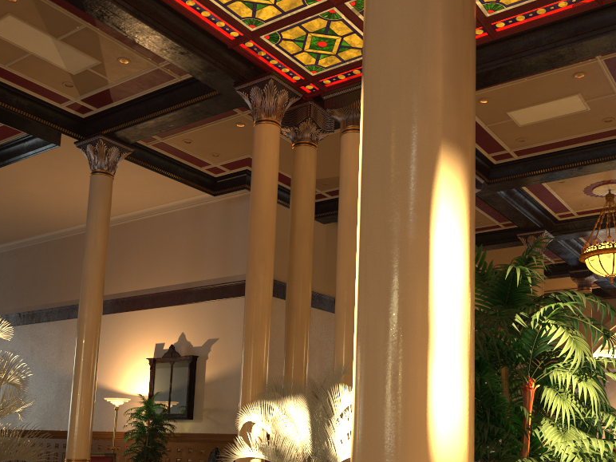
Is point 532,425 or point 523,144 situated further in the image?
point 523,144

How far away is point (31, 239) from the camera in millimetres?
18700

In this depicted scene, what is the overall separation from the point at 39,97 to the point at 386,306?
10.1m

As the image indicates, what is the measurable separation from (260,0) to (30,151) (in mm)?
5799

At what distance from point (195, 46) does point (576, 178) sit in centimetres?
777

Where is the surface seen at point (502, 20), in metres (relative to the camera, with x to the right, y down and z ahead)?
(2.25, -2.44, 8.48)

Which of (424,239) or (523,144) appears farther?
(523,144)

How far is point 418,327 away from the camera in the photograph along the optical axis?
184 centimetres

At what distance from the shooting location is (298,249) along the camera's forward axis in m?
9.53

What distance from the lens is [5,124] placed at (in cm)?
1107

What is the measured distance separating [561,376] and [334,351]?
639 cm

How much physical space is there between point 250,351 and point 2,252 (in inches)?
528

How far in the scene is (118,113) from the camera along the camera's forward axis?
11.1 metres

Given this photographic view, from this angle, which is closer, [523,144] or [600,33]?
[600,33]

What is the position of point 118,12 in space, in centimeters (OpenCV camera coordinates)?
(-210, -236, 817)

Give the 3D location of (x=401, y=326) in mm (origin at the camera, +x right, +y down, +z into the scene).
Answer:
(258, 258, 1853)

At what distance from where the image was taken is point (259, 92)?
9.38m

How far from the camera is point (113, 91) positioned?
10.6 m

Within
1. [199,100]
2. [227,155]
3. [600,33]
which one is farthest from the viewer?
[227,155]

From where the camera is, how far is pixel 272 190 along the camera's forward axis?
9116 millimetres

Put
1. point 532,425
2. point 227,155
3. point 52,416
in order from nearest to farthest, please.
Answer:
point 532,425, point 227,155, point 52,416

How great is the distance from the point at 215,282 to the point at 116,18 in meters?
6.88

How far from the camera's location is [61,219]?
17.0 metres
